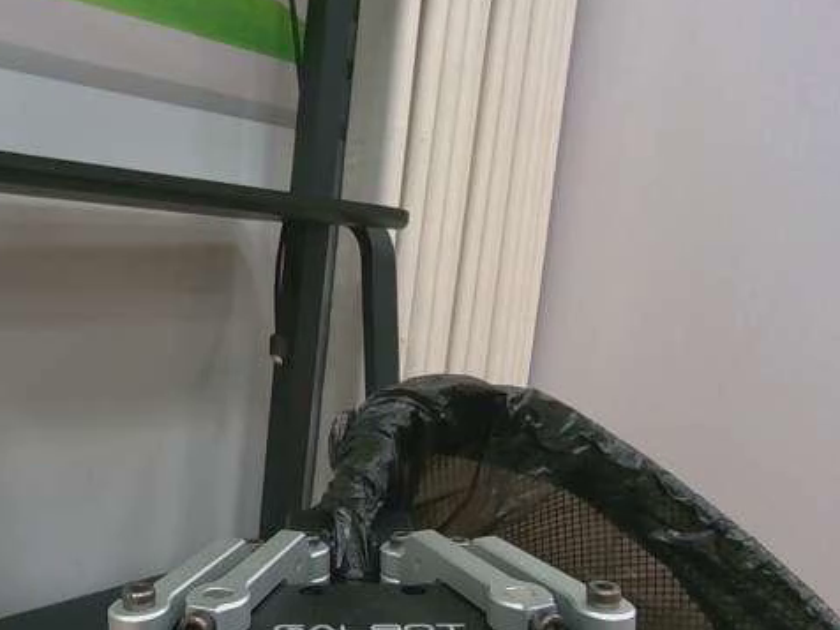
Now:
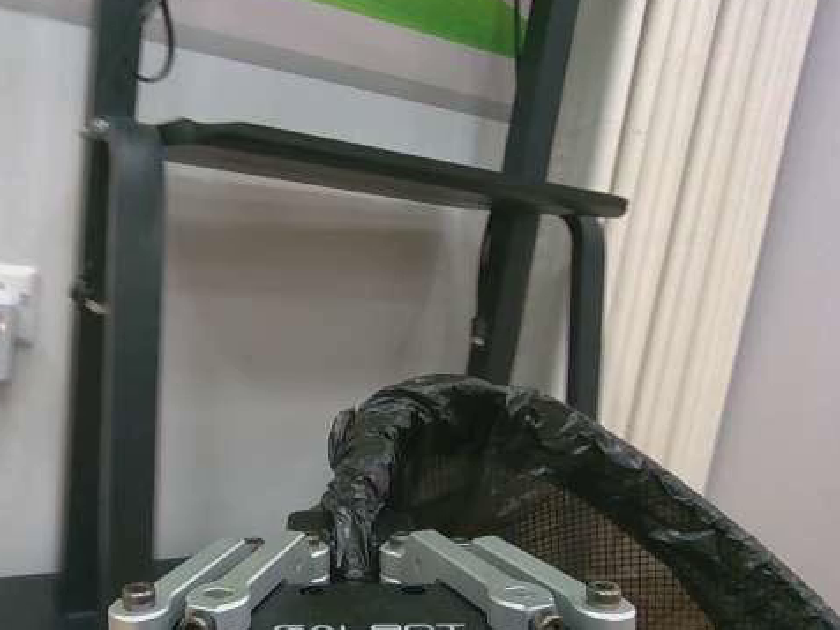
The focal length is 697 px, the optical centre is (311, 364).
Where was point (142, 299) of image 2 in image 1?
out of view
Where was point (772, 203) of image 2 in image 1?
[552, 204]
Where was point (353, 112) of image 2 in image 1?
[128, 120]
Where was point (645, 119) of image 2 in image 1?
[428, 125]
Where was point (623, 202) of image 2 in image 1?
[405, 214]
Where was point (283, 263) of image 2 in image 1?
[61, 288]
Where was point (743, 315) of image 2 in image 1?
[536, 310]
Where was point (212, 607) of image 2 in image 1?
moved
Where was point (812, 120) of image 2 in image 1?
[579, 126]
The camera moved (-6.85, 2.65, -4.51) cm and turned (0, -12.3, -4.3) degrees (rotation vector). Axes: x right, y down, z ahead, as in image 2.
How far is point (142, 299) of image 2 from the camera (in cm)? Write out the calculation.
Same point in image 1: out of view, so can't triangulate
Estimated depth ≈ 54.2 cm
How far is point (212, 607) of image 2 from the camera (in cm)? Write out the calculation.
Same point in image 1: it moved, so can't triangulate
Estimated depth ≈ 14.3 cm
